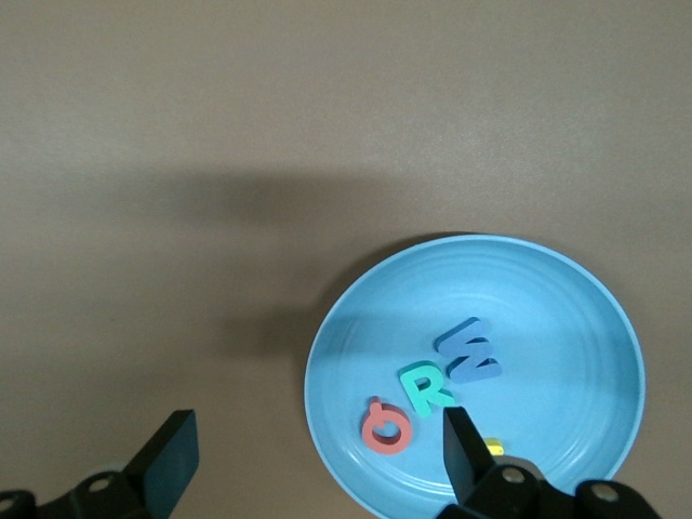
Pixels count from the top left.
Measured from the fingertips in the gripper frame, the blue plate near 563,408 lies 0.15 m right, 0.04 m down and 0.09 m forward.
